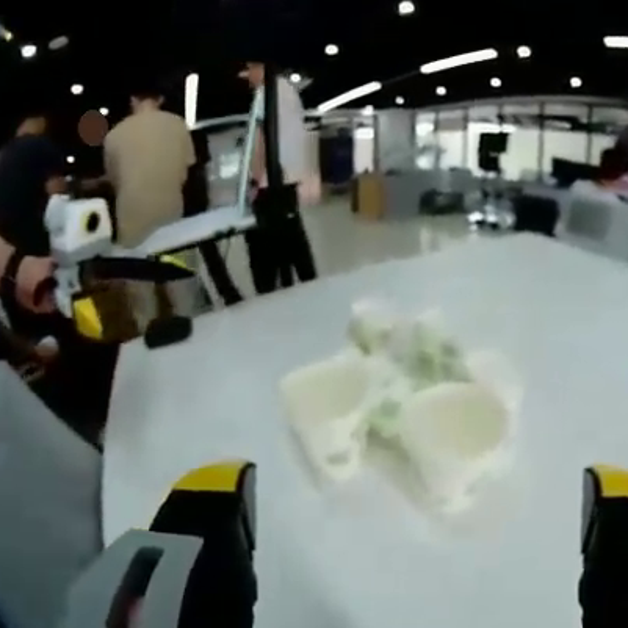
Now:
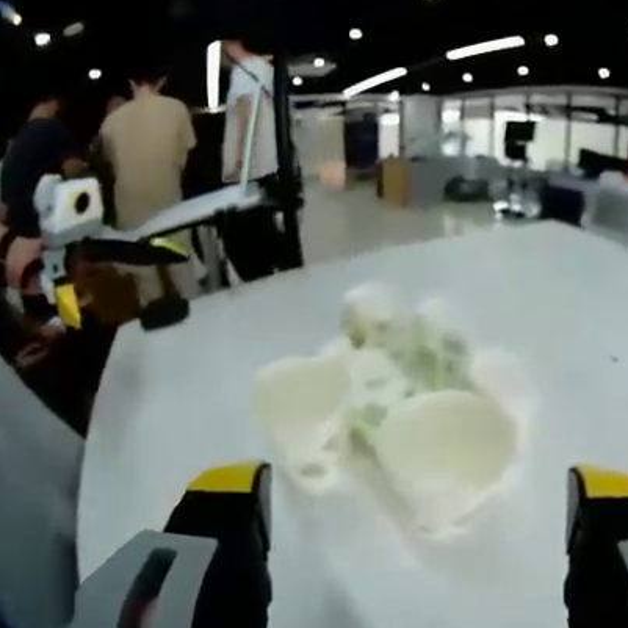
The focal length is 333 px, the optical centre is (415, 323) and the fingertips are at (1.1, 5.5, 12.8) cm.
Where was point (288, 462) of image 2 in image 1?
[315, 452]
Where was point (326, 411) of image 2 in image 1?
[349, 406]
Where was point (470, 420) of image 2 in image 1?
[470, 409]
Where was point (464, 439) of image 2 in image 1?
[466, 425]
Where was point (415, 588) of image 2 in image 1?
[431, 554]
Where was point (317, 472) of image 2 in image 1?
[341, 459]
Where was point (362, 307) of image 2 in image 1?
[367, 319]
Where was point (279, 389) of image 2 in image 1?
[307, 389]
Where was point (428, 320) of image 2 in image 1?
[427, 328]
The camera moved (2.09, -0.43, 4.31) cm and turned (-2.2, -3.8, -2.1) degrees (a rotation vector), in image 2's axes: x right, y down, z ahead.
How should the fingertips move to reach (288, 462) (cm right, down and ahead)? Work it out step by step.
Match in image 1: (315, 452)
Lens distortion: too large to triangulate
Estimated depth ≈ 18.9 cm
Right of the camera ≈ -8.2 cm
Down from the camera ≈ 9.0 cm
From the fingertips = (right, down, depth) − fingertips = (-8.2, 9.0, 18.9) − (1.1, 5.5, 12.8) = (-9.3, 3.5, 6.1) cm
Between the fingers? no
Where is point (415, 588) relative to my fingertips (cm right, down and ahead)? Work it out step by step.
Match in image 1: (431, 554)
Lens distortion: too large to triangulate
Estimated depth ≈ 15.4 cm
Right of the camera ≈ 0.0 cm
Down from the camera ≈ 16.1 cm
From the fingertips = (right, down, depth) − fingertips = (0.0, 16.1, 15.4) − (1.1, 5.5, 12.8) = (-1.1, 10.6, 2.6) cm
Between the fingers? no
